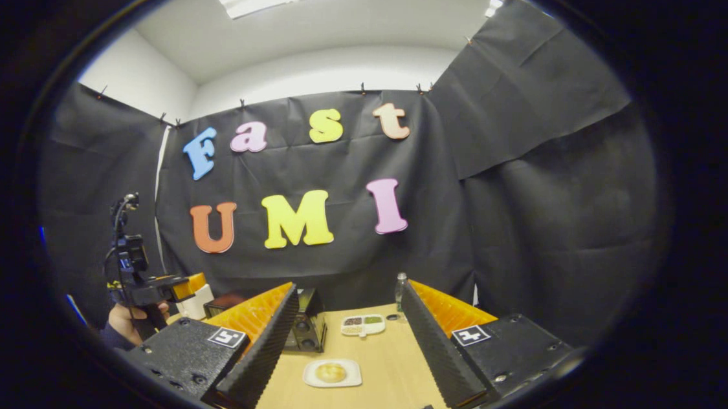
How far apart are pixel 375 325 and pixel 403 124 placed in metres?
1.199

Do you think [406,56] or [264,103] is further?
[406,56]

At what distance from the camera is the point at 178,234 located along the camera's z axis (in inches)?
33.37

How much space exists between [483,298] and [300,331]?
3.061 ft

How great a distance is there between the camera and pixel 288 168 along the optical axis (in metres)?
1.055

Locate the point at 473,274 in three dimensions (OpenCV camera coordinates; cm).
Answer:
(61.4, 43.8, 97.8)

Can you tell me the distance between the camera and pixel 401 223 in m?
1.020

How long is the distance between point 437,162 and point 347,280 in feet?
2.866

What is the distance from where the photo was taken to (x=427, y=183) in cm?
110.0

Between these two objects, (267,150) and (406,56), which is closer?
(267,150)

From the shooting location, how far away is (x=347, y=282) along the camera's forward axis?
94.0 centimetres

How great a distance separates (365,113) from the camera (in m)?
1.186

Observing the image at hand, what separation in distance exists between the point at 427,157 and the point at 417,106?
44.3cm

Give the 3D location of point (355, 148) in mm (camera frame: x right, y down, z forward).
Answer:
(-44, -356, 1118)

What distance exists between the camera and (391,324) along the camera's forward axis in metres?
0.637

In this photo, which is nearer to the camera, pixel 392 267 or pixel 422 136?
pixel 392 267

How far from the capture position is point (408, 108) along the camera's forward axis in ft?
3.970

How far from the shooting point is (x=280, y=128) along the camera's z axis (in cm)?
109.8

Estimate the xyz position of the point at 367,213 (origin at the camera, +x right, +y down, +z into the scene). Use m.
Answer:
(0.017, 0.051, 1.030)

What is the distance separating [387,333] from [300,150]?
42.36 inches

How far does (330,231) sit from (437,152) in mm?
791
